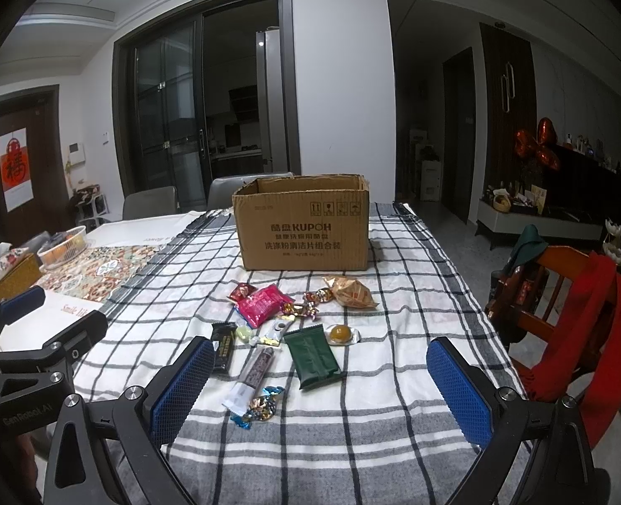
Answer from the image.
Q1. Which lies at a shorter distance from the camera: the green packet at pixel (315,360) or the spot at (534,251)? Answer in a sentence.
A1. The green packet at pixel (315,360) and the spot at (534,251) differ in depth, and the closer of them is the green packet at pixel (315,360).

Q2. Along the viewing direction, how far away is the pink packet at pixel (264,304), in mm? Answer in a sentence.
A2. From the lens, the pink packet at pixel (264,304) is about 362 mm away.

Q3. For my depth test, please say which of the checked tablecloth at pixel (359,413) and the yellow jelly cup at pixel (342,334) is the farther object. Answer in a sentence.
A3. Given the checked tablecloth at pixel (359,413) and the yellow jelly cup at pixel (342,334), the farther one from the lens is the yellow jelly cup.

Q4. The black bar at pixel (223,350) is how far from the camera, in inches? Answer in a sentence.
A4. The depth of the black bar at pixel (223,350) is 11.7 in.

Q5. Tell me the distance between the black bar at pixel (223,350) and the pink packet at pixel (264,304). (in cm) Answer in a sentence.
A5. The black bar at pixel (223,350) and the pink packet at pixel (264,304) sit about 9.1 cm from each other.

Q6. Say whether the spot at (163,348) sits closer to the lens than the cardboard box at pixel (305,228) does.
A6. Yes.

